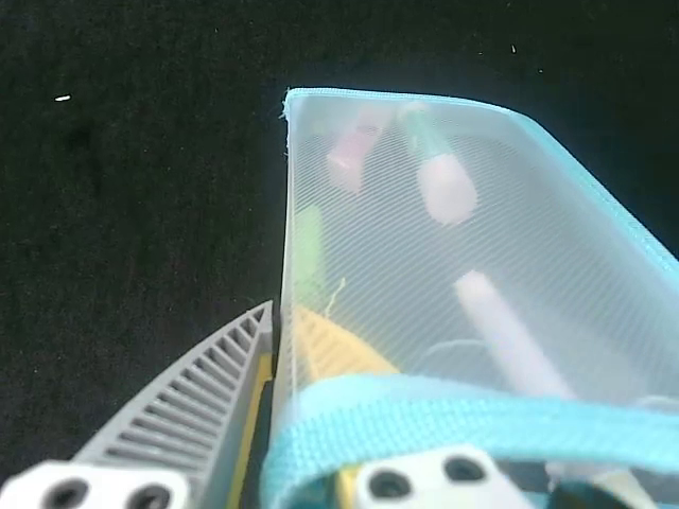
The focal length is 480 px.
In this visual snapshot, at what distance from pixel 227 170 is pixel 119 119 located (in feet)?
0.21

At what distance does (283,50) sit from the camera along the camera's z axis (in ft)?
0.87

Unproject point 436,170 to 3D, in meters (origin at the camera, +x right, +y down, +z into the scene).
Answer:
(0.055, -0.039, 0.242)

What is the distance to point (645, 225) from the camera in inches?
10.07

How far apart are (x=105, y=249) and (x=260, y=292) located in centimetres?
8.4

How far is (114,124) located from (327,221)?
132 millimetres

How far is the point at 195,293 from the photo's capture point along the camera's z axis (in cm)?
25.1

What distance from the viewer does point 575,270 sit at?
8.33 inches

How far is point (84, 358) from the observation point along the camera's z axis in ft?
0.81

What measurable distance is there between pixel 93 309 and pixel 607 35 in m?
0.31

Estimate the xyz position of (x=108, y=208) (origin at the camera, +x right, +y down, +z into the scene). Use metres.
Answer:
(-0.116, -0.021, 0.256)

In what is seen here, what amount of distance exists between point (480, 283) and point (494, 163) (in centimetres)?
7.2

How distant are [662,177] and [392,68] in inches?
6.16

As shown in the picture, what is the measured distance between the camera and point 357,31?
0.877 ft

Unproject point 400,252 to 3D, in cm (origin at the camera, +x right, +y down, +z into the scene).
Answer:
(3.2, 0.2, 21.5)

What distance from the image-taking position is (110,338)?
0.814ft

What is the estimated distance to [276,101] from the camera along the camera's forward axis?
263mm

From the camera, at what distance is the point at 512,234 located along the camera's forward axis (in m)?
0.22
